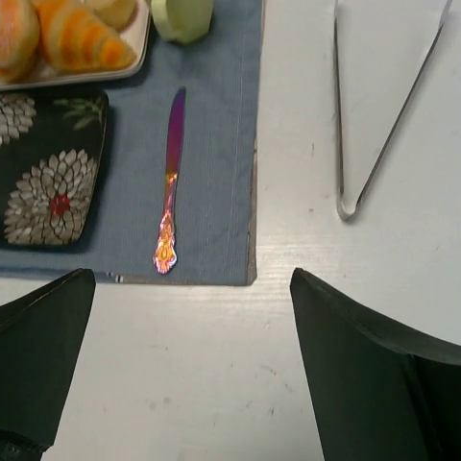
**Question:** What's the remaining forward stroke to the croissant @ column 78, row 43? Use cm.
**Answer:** 36.3

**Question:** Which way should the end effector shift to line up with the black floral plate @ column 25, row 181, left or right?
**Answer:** left

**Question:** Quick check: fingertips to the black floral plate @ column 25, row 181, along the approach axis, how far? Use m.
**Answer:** 0.255

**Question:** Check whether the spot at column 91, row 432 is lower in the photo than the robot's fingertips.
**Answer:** Yes.

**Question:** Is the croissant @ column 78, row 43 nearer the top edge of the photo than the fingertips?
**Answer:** Yes.

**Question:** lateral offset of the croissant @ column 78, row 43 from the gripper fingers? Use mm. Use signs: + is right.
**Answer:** -146

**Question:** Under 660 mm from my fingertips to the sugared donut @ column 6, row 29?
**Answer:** Yes.

